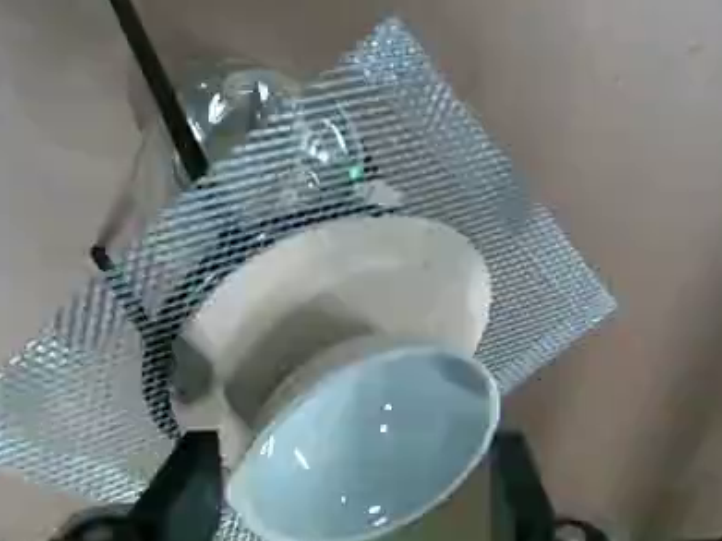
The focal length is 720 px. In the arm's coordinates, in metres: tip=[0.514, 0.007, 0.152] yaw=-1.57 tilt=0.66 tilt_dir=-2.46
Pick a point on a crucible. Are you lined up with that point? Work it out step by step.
Crucible: pixel (357, 412)
Where the gripper would land if lowered vertically: (358, 460)
Gap right in the image ≈ 0.000 m
Gap up in the image ≈ 0.015 m
Image right, in the arm's axes = (cos(yaw), sin(yaw)) = (cos(-1.57), sin(-1.57)) = (0.001, -1.000)
Image up, in the arm's axes = (-sin(yaw), cos(yaw)) = (1.000, 0.001)
Move = gap right × image right + gap up × image up = 0.000 × (0.001, -1.000) + 0.015 × (1.000, 0.001) = (0.015, 0.000) m
New position = tip + move = (0.514, 0.007) + (0.015, 0.000) = (0.529, 0.007) m
Distance to move = √(0.015² + 0.000²) = 0.015 m
Lined up (within 0.02 m)? 0.015 < 0.02, so yes
